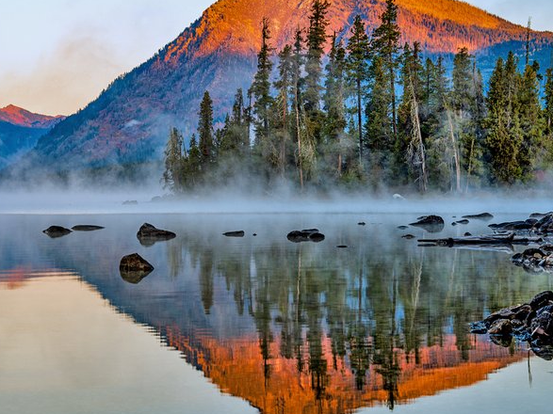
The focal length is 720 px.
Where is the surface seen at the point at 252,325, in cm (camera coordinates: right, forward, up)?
(-42, 1282, -212)

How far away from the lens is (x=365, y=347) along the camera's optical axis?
35.5 feet

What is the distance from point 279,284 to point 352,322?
565 centimetres

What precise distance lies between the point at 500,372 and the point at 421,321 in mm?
3539

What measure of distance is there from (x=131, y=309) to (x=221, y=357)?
15.9 ft

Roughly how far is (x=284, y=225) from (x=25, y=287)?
32.1 m

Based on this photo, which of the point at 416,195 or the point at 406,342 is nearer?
the point at 406,342

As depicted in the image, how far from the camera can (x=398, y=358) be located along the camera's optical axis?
33.4 ft

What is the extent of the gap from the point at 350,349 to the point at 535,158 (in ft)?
246

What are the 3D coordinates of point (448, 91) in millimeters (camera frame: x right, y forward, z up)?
(18892, 79004, 12655)

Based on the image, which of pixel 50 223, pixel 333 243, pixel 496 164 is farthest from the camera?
pixel 496 164

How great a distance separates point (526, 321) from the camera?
12.2 metres

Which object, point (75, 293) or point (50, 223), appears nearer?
point (75, 293)

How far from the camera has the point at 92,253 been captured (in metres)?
28.5

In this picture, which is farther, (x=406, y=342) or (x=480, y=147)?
(x=480, y=147)

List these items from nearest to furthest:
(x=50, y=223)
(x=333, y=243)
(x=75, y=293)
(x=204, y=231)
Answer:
(x=75, y=293), (x=333, y=243), (x=204, y=231), (x=50, y=223)

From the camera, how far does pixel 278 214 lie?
73.7 m

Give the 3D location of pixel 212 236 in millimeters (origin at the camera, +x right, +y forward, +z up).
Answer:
(-3455, 38482, -1601)

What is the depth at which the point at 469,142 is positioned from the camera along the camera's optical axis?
3079 inches

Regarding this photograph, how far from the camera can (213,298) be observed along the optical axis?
1610 centimetres

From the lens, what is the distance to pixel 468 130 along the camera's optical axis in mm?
78524

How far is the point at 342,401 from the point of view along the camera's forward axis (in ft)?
26.9

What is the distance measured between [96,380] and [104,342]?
2401mm
